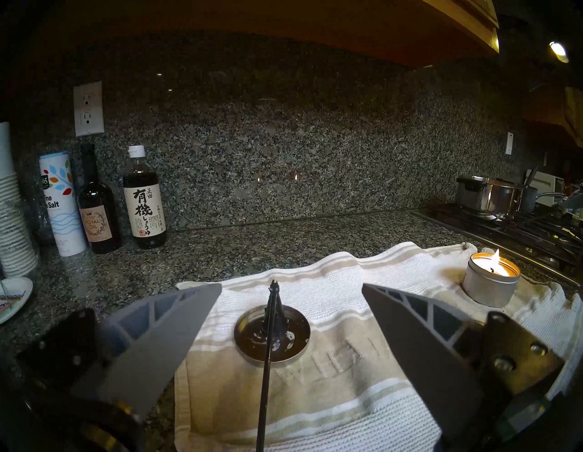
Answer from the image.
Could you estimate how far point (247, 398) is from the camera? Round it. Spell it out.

Seventeen centimetres.

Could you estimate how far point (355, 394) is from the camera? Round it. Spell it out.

Seventeen centimetres.

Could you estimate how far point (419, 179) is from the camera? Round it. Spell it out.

Seventy-three centimetres.

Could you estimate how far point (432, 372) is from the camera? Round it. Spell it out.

Six centimetres.

